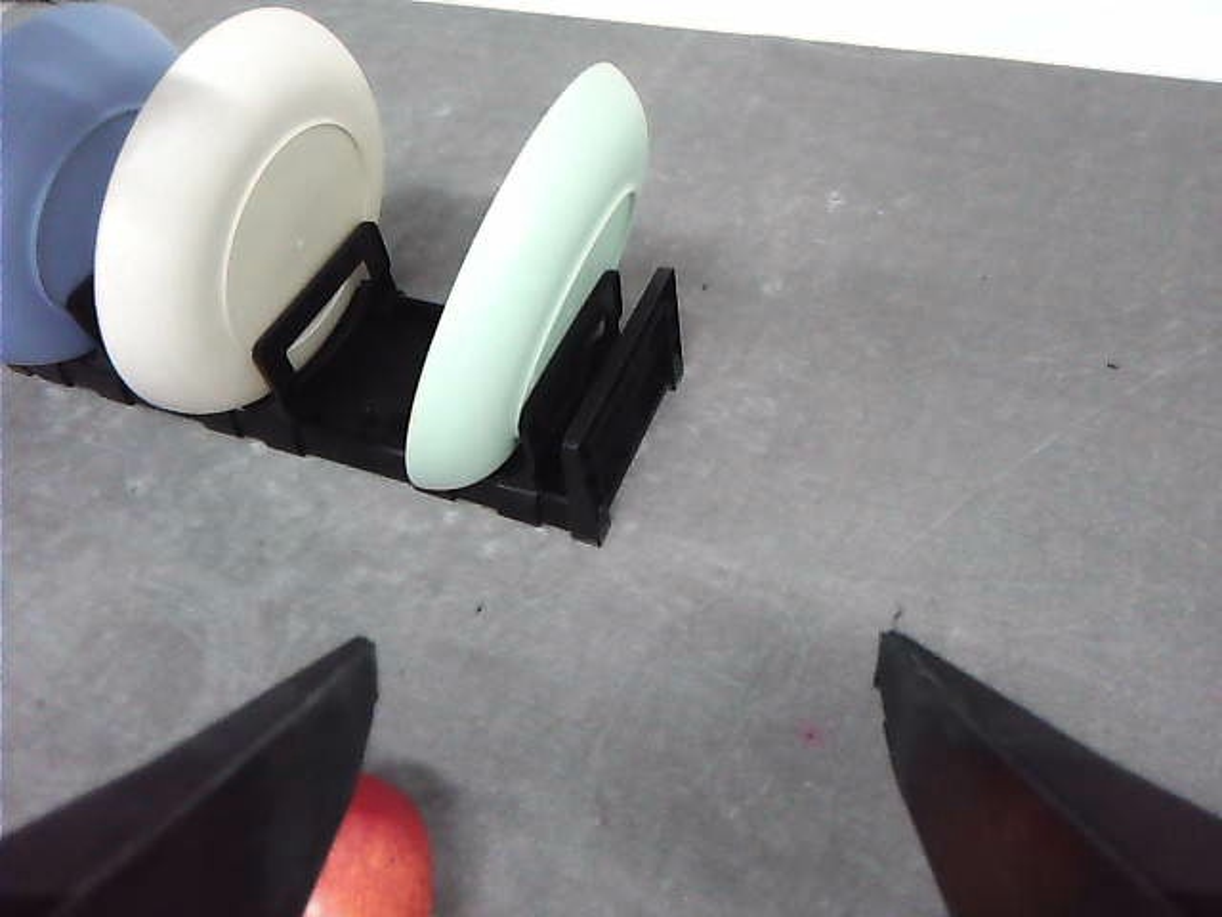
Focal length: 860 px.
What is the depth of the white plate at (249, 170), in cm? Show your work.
True size ≈ 18.3 cm
Opposite edges: (124, 376), (337, 39)
Apparent size = √((337 − 124)² + (376 − 39)²) = 399 px
Depth = focal length × true size / apparent size = 860 × 18.3 / 399 = 39.4 cm
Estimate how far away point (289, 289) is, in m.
0.434
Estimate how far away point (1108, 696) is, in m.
0.355
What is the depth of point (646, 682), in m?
0.379
